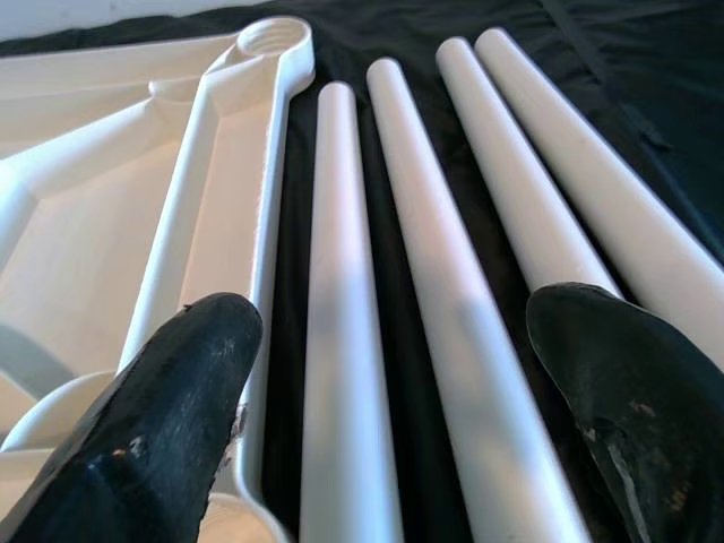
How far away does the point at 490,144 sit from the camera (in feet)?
0.756

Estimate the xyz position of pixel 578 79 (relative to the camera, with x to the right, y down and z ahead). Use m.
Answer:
(0.141, -0.124, 0.300)

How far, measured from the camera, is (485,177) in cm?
22.8

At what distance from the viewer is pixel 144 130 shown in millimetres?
276

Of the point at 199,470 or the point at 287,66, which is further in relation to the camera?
the point at 287,66

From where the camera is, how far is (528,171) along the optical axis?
20.9 cm

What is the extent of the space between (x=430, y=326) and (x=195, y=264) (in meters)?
0.106

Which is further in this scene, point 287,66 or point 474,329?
point 287,66

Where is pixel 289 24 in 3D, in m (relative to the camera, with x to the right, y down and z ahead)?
(-0.053, -0.169, 0.314)

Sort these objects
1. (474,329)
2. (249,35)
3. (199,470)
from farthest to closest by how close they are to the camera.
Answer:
1. (249,35)
2. (474,329)
3. (199,470)

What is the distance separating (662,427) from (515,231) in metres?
0.141

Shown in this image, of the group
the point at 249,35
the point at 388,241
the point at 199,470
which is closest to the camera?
the point at 199,470

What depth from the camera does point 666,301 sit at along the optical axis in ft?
0.523

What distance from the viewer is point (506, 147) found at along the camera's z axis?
0.223m

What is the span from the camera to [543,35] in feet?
1.114

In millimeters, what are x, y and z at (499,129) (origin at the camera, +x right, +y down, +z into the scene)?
(69, -71, 234)

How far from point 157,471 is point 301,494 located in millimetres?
84

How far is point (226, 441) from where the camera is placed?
0.256 feet

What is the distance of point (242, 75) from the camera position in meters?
0.284

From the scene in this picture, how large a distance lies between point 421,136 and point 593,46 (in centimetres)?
17.7

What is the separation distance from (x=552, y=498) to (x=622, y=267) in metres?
0.102

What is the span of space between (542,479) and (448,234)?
0.321 feet
